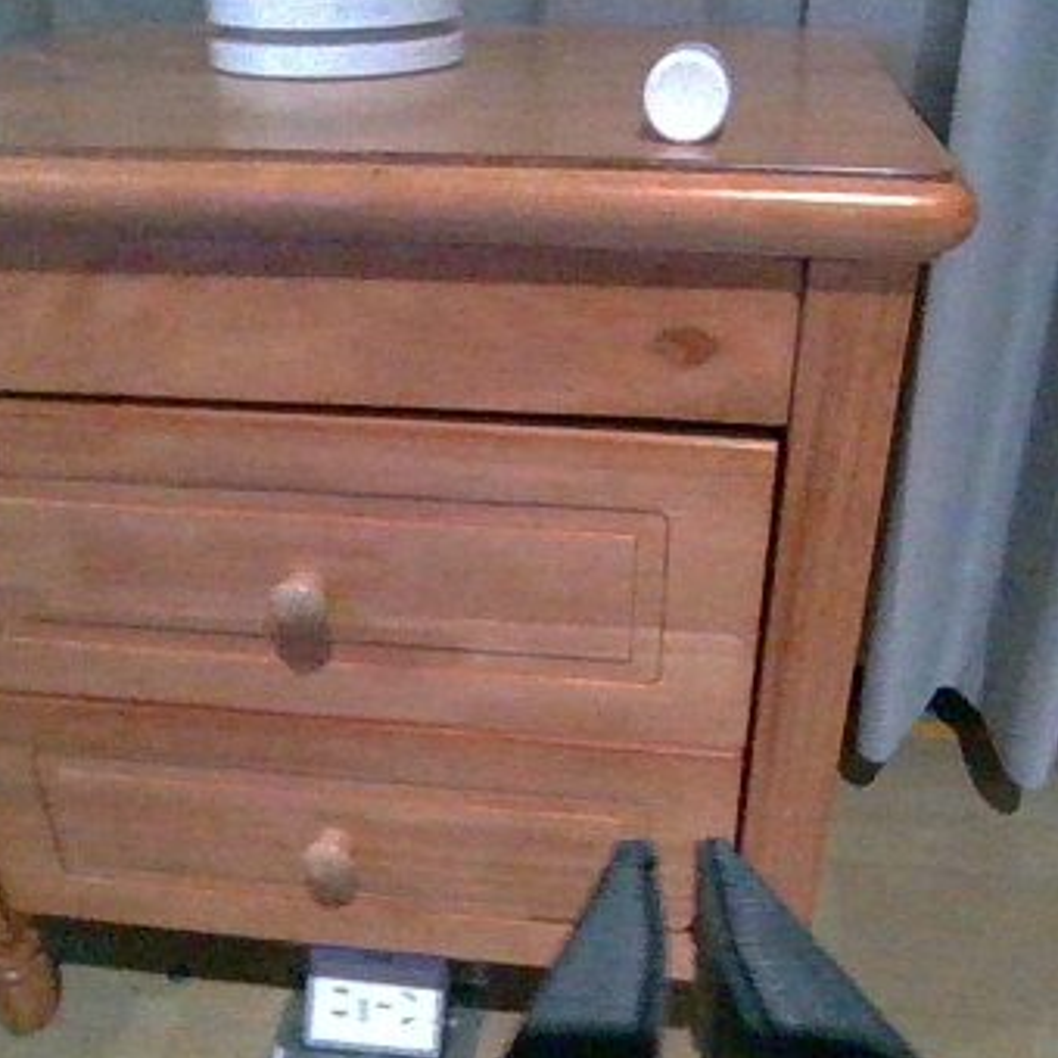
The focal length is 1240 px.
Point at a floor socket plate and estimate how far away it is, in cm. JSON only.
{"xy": [381, 1015], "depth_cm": 71.4}
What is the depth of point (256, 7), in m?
0.59
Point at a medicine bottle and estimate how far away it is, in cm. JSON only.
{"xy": [686, 91], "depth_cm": 44.1}
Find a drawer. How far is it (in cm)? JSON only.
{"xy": [309, 571], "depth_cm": 53.2}
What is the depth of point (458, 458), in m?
0.49
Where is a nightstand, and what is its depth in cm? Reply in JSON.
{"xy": [875, 468], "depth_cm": 47.2}
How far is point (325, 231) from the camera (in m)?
0.44
